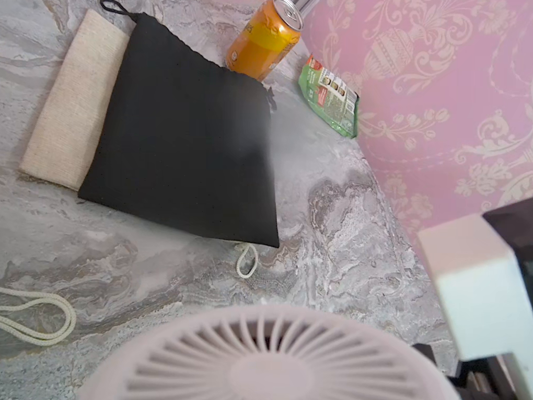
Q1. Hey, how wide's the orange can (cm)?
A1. 6.5

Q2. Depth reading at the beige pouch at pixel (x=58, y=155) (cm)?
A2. 31.5

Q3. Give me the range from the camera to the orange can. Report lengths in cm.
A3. 46.3

